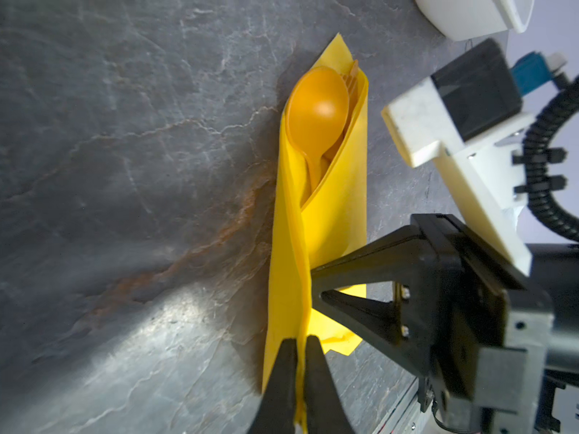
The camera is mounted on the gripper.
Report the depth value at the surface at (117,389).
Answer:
about 10.4 cm
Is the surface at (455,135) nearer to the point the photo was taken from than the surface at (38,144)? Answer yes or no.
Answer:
no
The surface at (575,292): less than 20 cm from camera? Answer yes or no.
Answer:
yes
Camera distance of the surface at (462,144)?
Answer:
about 10.0 cm
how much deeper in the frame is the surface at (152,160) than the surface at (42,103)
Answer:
about 2.2 cm
